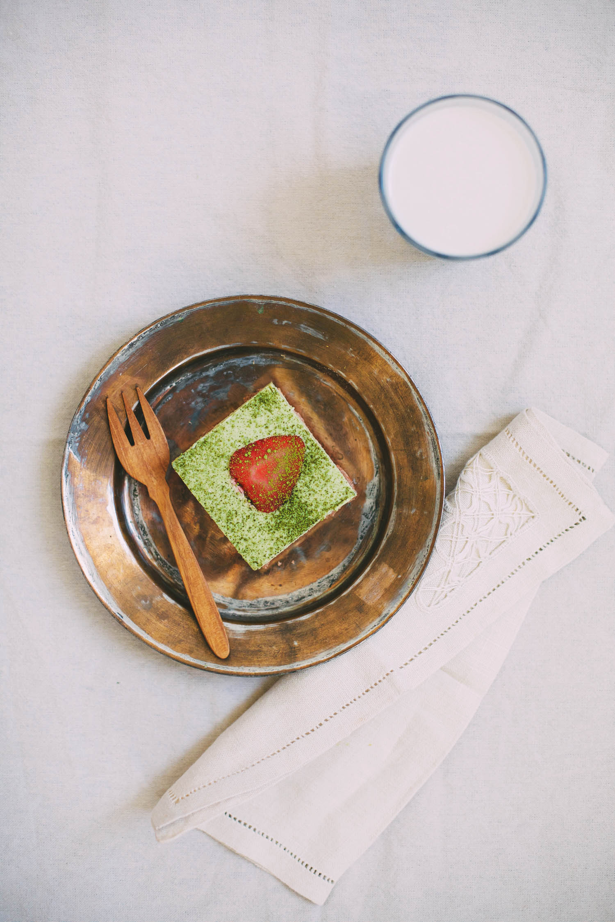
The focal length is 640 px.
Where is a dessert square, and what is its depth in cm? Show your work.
Pixel: (233, 502)
Endpoints: (219, 422), (304, 533)
Size in pixels = sqrt((304 - 219)**2 + (533 - 422)**2) = 140 px
Actual size ~ 6.9 cm
Distance from the camera = focal length * actual size / size in pixels = 640 * 6.9 / 140 = 31.5 cm
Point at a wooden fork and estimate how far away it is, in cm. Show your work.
Pixel: (157, 485)
Endpoints: (121, 393), (225, 658)
Size in pixels = sqrt((225 - 121)**2 + (658 - 393)**2) = 285 px
Actual size ~ 14.0 cm
Distance from the camera = focal length * actual size / size in pixels = 640 * 14.0 / 285 = 31.4 cm
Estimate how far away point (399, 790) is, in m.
0.338
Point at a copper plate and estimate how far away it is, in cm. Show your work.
Pixel: (322, 559)
Endpoints: (178, 659), (335, 316)
Size in pixels = sqrt((335 - 178)**2 + (659 - 316)**2) = 377 px
Actual size ~ 18.7 cm
Distance from the camera = focal length * actual size / size in pixels = 640 * 18.7 / 377 = 31.7 cm
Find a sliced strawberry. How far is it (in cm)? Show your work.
Pixel: (268, 469)
Endpoints: (248, 498), (294, 435)
Size in pixels = sqrt((294 - 248)**2 + (498 - 435)**2) = 78 px
Actual size ~ 3.8 cm
Distance from the camera = focal length * actual size / size in pixels = 640 * 3.8 / 78 = 31.2 cm
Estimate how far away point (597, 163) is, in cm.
32.9
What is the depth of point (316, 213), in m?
0.329
